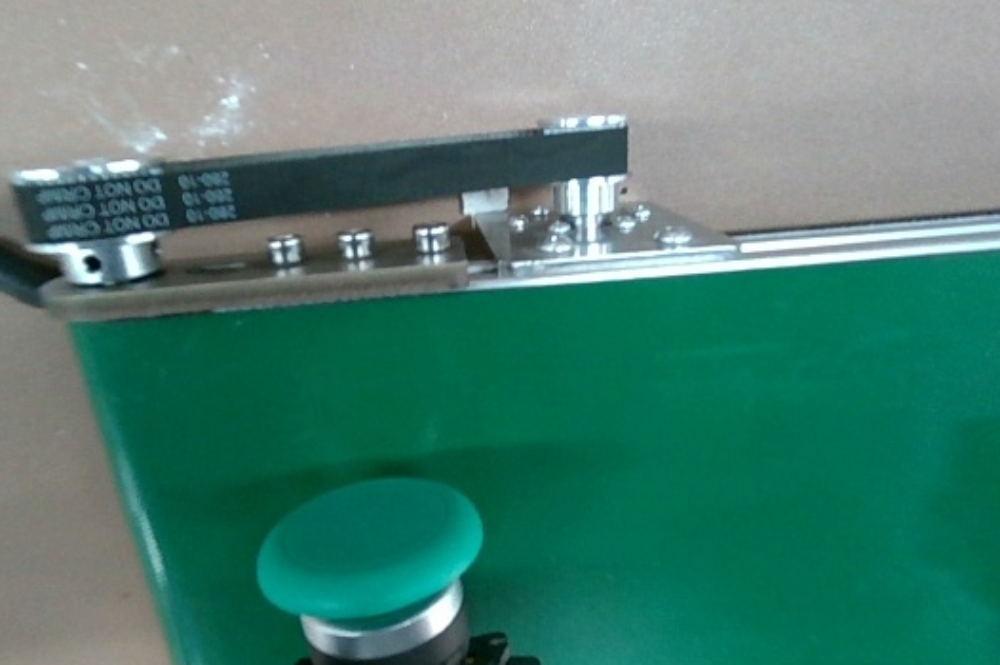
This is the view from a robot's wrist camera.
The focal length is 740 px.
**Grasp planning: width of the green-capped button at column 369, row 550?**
42 mm wide.

